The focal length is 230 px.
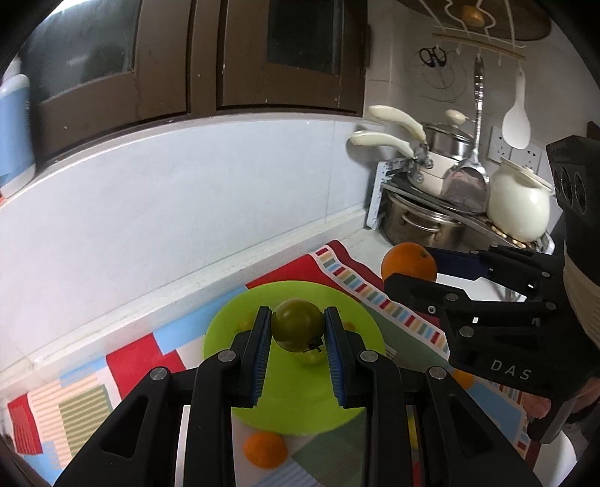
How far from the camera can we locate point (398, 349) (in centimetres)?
27.2

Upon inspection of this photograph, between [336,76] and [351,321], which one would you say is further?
[336,76]

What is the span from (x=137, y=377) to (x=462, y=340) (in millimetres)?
324

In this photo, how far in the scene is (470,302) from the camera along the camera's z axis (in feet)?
0.29

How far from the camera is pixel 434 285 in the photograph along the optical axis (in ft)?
0.36

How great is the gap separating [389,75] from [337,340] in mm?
550

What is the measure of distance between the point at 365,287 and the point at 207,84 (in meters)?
0.40

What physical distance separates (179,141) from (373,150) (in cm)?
39.6

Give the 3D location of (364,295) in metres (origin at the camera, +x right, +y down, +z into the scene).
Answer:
(0.108, 0.066, 0.356)

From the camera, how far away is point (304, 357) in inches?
9.29

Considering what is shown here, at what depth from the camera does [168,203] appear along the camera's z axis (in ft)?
0.74

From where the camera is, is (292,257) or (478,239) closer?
(292,257)

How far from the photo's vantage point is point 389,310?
33.0 centimetres

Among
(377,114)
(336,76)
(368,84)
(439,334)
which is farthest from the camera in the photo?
(368,84)

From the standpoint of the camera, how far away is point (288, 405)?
8.09 inches

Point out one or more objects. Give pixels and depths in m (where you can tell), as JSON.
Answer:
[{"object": "lime-green plate", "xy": [338, 408]}, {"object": "small orange", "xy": [264, 450], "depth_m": 0.145}, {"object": "patterned mat", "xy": [124, 363], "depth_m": 0.212}, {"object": "white kettle", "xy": [519, 210]}, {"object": "green tomato", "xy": [298, 326], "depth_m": 0.105}]

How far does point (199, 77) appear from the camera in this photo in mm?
219

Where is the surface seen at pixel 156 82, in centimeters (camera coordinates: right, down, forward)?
(-17.6, -21.5, 18.5)
